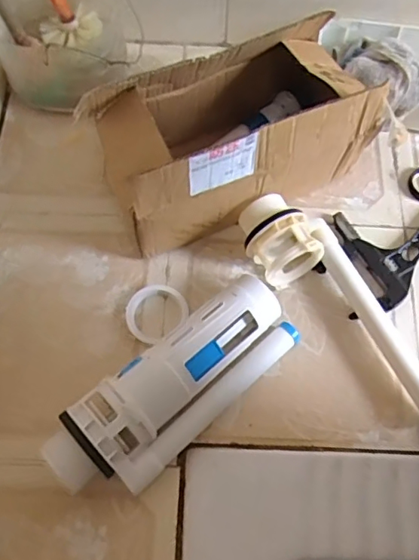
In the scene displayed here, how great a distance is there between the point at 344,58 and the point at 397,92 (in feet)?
0.471

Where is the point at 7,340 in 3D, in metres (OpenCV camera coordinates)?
(-0.228, 0.068, 0.619)

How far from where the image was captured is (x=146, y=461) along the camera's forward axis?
21.61 inches

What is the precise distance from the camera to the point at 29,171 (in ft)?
2.331

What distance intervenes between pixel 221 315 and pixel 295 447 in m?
0.167

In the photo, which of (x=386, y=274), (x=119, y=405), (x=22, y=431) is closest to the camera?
(x=119, y=405)

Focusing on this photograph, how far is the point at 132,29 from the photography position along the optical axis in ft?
2.509

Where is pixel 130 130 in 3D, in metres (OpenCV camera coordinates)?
(-0.084, -0.160, 0.586)

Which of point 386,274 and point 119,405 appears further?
point 386,274

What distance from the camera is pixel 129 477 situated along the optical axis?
54.0cm

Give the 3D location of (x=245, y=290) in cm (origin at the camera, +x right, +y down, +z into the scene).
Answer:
(3.9, 1.2, 58.9)

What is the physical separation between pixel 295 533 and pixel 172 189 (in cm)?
37.5

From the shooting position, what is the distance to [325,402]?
2.010 ft

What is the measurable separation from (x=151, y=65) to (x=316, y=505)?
634 mm

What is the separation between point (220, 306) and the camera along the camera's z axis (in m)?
0.582

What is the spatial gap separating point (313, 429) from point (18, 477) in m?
0.317

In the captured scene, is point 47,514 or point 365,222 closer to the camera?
point 47,514

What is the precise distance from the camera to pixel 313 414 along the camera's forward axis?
1.990 ft

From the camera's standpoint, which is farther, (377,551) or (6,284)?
(6,284)

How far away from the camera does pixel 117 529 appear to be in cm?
55.9

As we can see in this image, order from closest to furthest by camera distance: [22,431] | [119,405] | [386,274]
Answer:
1. [119,405]
2. [22,431]
3. [386,274]

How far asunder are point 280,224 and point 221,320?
0.419 feet

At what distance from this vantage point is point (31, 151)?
0.719 metres
